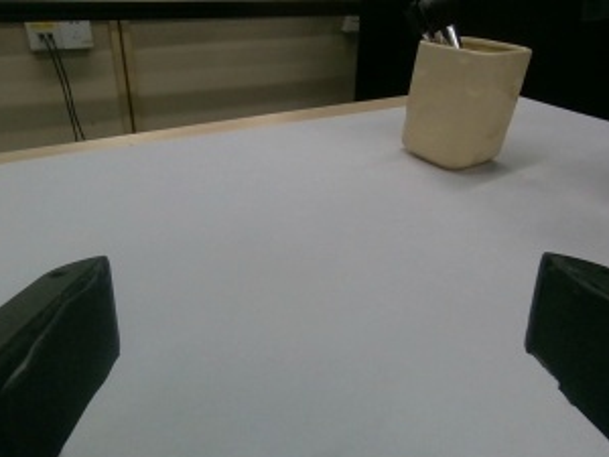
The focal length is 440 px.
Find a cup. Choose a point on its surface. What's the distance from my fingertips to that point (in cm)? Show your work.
Where the fingertips would meet: pixel (316, 273), depth ≈ 11.4 cm
Cup: pixel (461, 104), depth ≈ 39.2 cm
Forward = object depth - fingertip depth = 39.2 - 11.4 = 27.8 cm
Right of the fingertips ≈ 15.4 cm
Down from the fingertips ≈ -13.2 cm
Distance = √(forward² + right² + down²) = √(27.8² + 15.4² + (-13.2)²) = 34.4 cm
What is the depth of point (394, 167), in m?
0.430
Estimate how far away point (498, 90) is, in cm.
38.8
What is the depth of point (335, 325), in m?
0.243
